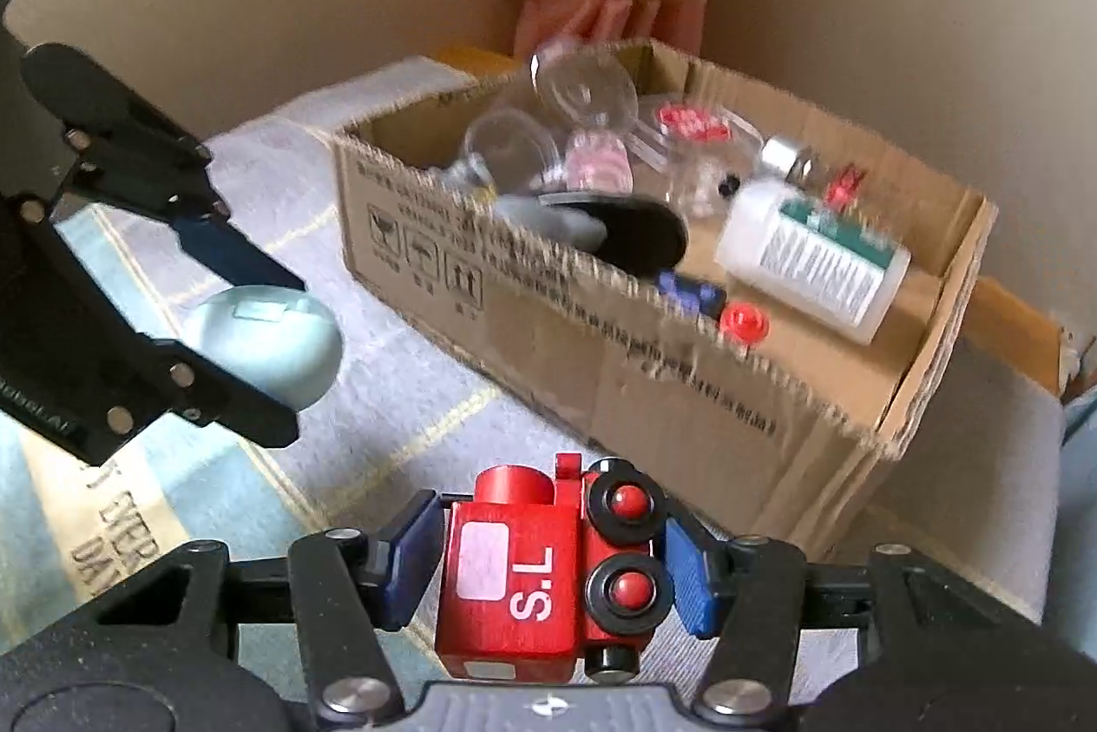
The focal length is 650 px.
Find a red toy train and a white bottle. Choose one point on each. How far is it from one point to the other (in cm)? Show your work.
Red toy train: pixel (554, 575), depth ≈ 11.8 cm
White bottle: pixel (780, 238), depth ≈ 26.1 cm
Difference in the image plane ≈ 13.4 cm
Depth difference = 26.1 - 11.8 = 14.3 cm
Total distance = √(difference in the image plane² + depth difference²) = √(13.4² + 14.3²) = 19.6 cm
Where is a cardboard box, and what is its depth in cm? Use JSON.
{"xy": [776, 438], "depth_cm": 18.0}
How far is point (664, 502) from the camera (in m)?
0.129
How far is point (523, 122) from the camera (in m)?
0.319
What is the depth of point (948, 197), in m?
0.313
